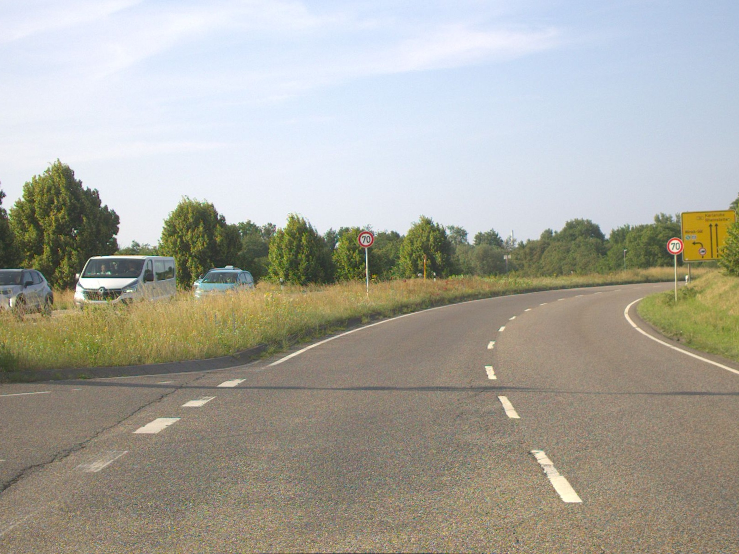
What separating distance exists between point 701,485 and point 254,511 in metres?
3.54

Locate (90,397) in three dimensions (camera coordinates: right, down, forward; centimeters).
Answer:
(-329, 142, 1865)

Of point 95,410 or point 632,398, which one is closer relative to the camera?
point 95,410

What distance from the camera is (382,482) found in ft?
38.0

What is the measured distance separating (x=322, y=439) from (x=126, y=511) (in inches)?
186

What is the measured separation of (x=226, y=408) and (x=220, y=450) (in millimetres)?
4085

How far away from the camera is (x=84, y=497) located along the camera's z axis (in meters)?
10.7

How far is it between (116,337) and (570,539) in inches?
650

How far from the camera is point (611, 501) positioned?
34.8 ft

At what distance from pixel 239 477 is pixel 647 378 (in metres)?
12.2

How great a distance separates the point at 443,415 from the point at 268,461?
4426mm

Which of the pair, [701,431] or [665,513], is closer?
[665,513]

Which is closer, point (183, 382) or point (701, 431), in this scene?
point (701, 431)

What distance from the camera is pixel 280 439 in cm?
1455

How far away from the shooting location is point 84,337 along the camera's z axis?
23.3 m

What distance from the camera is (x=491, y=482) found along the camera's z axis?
11707 millimetres

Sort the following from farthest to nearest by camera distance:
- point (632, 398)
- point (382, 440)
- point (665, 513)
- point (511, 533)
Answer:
point (632, 398) → point (382, 440) → point (665, 513) → point (511, 533)

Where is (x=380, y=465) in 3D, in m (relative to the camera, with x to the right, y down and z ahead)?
(0.09, 1.50, 12.63)

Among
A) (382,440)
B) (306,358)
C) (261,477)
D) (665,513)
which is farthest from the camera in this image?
(306,358)

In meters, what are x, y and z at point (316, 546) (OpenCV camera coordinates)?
(-0.30, 1.52, 9.00)

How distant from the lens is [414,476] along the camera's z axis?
39.4 feet

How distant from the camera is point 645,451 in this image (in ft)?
45.3

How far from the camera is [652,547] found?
8.90m
